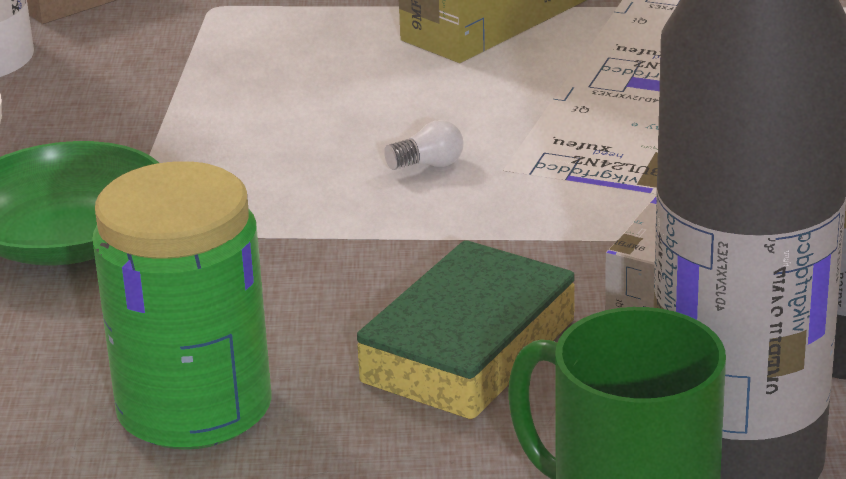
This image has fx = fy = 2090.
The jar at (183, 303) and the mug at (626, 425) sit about 0.8 feet from each other.
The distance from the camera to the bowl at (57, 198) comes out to 4.3 feet.
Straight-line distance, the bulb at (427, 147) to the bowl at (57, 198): 0.8 feet.
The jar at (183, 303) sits 3.4 feet from the camera.
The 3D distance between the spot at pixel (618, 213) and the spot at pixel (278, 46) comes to 1.1 feet.
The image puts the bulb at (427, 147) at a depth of 4.3 feet.
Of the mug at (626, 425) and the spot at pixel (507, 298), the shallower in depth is the mug at (626, 425).
